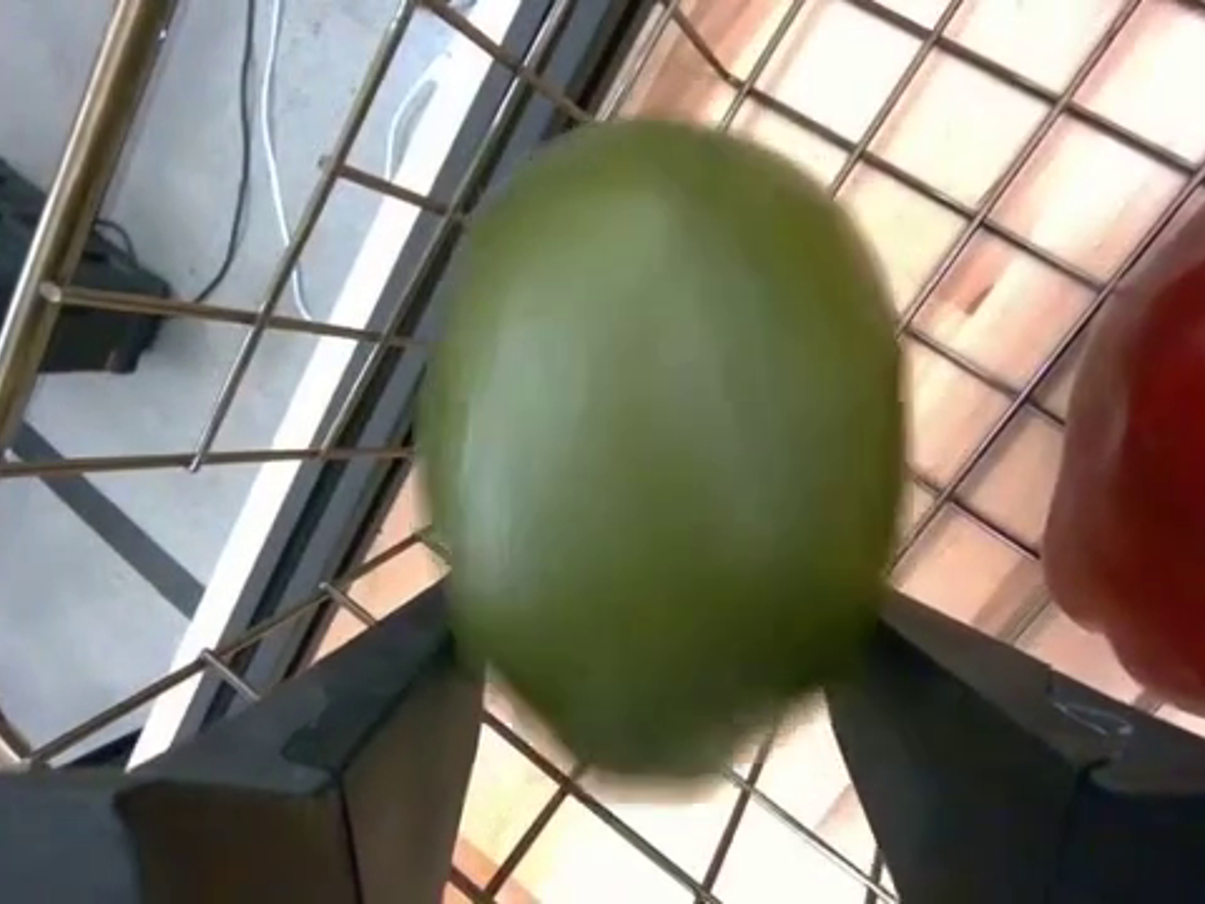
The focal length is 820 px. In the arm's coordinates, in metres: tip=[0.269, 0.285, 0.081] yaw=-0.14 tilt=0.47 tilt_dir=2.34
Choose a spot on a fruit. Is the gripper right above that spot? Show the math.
Fruit: pixel (658, 428)
Where the gripper would land: (654, 601)
Offset right in the picture ≈ 0.013 m
Offset up in the picture ≈ 0.024 m
Picture right, in the arm's axes = (cos(yaw), sin(yaw)) = (cos(-0.14), sin(-0.14)) = (0.990, -0.140)
Picture up, in the arm's axes = (-sin(yaw), cos(yaw)) = (0.140, 0.990)
Move = offset right × picture right + offset up × picture up = 0.013 × (0.990, -0.140) + 0.024 × (0.140, 0.990) = (0.016, 0.022) m
New position = tip + move = (0.269, 0.285) + (0.016, 0.022) = (0.285, 0.307) m
Distance to move = √(0.016² + 0.022²) = 0.027 m
Lined up (within 0.02 m)? 0.027 ≥ 0.02, so no
